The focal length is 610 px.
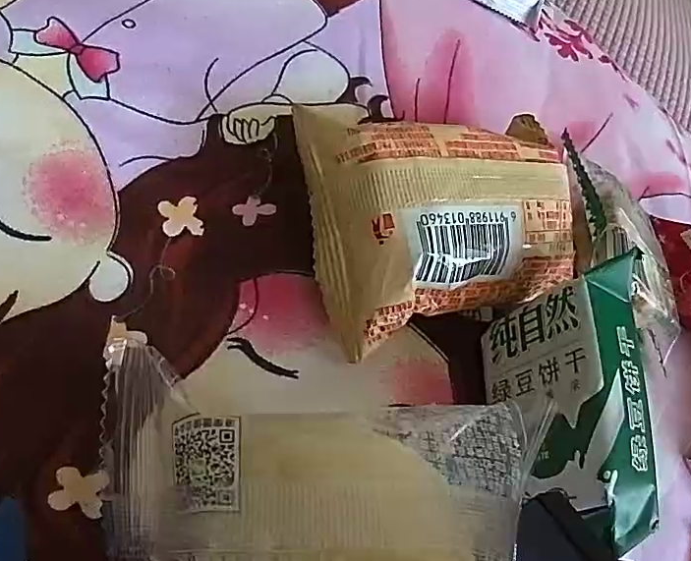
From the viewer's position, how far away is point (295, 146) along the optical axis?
0.177 meters

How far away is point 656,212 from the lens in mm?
272

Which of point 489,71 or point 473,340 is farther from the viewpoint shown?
point 489,71

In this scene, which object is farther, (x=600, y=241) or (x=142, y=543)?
(x=600, y=241)

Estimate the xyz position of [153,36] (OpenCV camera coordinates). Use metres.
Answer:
(-0.055, -0.074, 0.164)

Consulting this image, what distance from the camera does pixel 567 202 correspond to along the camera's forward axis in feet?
0.583

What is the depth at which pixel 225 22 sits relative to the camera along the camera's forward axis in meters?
0.179

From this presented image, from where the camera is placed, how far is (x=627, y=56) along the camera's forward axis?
1.222 feet

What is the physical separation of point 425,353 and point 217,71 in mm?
103

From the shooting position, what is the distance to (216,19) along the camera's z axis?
0.178 meters

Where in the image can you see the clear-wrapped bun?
(320, 555)

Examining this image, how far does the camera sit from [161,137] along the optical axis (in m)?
0.157

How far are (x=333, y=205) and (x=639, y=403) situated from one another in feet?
0.313

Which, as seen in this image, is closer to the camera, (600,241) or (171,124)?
(171,124)

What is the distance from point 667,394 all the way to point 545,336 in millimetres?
97

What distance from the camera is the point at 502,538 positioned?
0.342ft

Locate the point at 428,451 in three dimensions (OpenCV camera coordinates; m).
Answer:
(0.015, 0.031, 0.106)
